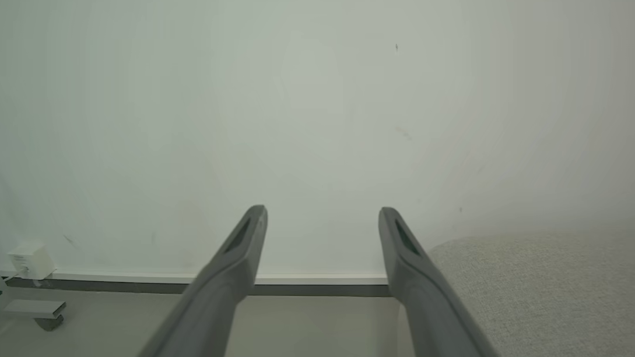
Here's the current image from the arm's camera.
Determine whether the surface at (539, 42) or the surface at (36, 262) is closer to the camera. surface at (539, 42)
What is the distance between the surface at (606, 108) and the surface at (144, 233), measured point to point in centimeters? 107.1
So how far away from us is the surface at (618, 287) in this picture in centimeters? 25.2
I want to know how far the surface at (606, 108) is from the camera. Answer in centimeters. 51.0
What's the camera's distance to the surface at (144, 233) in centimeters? 74.9
